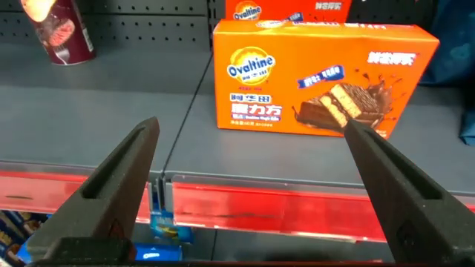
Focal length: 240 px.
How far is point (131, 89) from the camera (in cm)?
32.1
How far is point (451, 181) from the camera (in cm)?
20.5
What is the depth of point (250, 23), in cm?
20.1
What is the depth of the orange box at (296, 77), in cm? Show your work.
True size ≈ 16.9 cm
Opposite edges: (215, 74), (416, 82)
Apparent size = √((416 - 215)² + (82 - 74)²) = 201 px
Depth = focal length · true size / apparent size = 240 · 16.9 / 201 = 20.2 cm
